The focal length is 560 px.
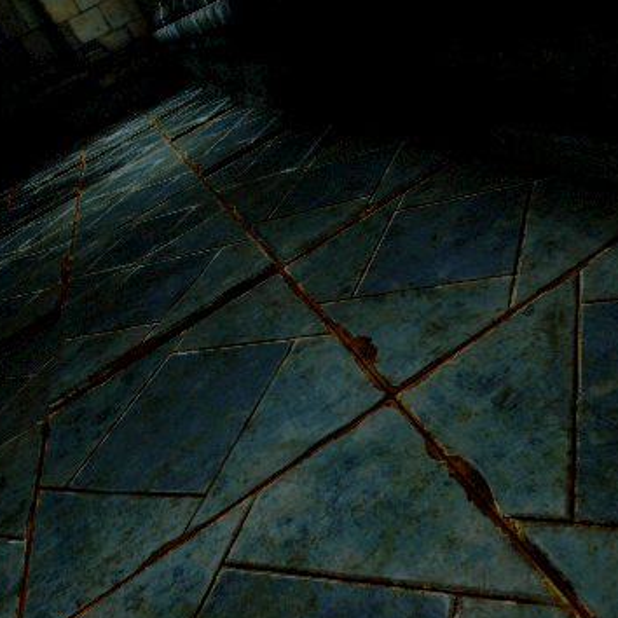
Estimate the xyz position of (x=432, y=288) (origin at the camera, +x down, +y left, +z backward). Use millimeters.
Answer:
(-60, -361, -1592)

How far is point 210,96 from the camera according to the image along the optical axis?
6.93 m

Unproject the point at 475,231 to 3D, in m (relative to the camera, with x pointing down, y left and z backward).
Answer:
(-0.25, -0.53, -1.73)

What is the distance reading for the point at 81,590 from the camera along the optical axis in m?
1.32

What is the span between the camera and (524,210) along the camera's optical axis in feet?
5.54

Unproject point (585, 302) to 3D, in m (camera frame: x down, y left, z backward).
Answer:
(-0.02, -0.65, -1.25)

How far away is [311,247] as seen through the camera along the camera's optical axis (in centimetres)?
218

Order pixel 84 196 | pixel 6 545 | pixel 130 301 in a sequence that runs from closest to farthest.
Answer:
pixel 6 545 → pixel 130 301 → pixel 84 196

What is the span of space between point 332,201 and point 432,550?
1682 millimetres

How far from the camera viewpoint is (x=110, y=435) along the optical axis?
1791mm

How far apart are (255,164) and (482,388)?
2.65 m

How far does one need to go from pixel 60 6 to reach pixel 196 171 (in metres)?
6.24

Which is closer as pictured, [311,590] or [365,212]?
[311,590]

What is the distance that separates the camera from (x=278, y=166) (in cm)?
327

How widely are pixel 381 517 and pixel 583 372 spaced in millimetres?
506

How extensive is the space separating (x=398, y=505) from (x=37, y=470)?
4.15 ft

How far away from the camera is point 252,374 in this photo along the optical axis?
5.53ft

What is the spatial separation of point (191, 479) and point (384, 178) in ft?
4.77

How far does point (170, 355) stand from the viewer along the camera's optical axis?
2.03m

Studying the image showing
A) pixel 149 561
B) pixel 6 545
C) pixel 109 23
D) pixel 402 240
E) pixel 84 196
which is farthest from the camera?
pixel 109 23

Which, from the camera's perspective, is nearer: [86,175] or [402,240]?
[402,240]

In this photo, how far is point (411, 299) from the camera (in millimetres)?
1601
